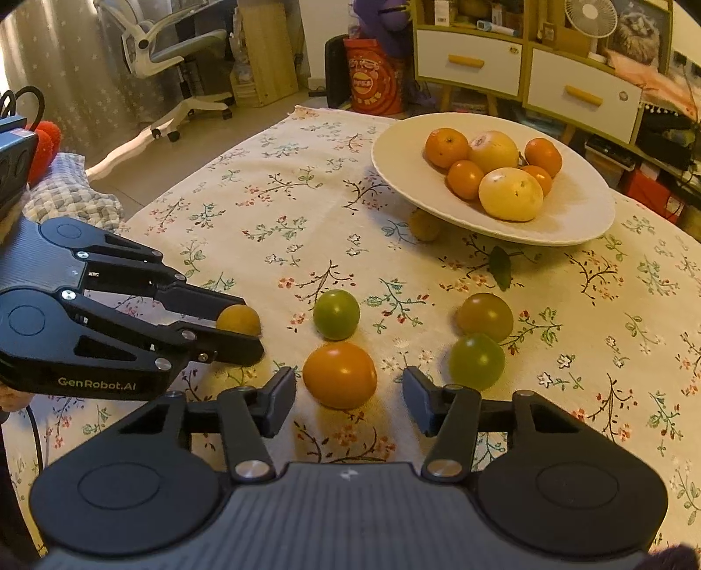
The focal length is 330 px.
how far point (447, 321) from point (552, 521)
A. 0.256 m
B. 0.055 m
C. 0.154 m
D. 0.092 m
C.
Depth reading at point (137, 193)?
A. 1.081 m
B. 3.742 m
C. 2.011 m
A.
I want to know how far point (477, 174) is from the camera.
A. 0.231 m
B. 0.670 m
C. 0.136 m
D. 0.394 m
A.
So how far away from us is point (447, 321) in this picture?
A. 0.276 m
B. 0.126 m
C. 0.186 m
C.
